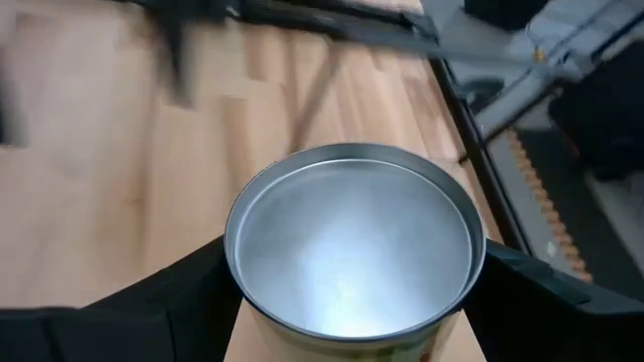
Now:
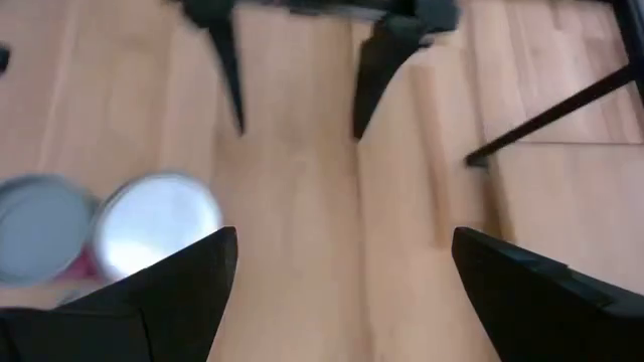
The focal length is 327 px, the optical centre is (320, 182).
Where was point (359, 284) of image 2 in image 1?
hidden
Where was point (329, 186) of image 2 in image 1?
[107, 218]
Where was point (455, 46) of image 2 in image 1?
[275, 81]
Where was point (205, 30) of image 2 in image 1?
moved
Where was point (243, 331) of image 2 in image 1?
out of view
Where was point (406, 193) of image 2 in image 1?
[204, 221]
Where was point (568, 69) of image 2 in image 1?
[388, 101]
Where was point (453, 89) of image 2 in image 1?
[269, 119]
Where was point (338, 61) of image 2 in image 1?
[141, 94]
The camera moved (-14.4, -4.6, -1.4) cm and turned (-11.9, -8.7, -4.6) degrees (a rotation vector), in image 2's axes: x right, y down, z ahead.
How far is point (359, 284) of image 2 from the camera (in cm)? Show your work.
In image 1: hidden, so can't triangulate
Estimated depth: about 29.0 cm
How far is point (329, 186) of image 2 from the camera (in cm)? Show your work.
In image 1: (107, 218)
Lens distortion: small
Without the rotation = (107, 218) rotated by (11.9, 8.7, 4.6) degrees = (172, 136)
Disparity in x = 172 - 329 = -157 px
Pixels from centre = 172 - 320 = -148 px
Depth = (focal length * move right - pixels from centre * move ahead) / disparity = (327 * (-14.4) - (-148) * (-1.4)) / (-157) = (-4708.8 - 207.2) / (-157) = -4916 / (-157) = 31.3 cm
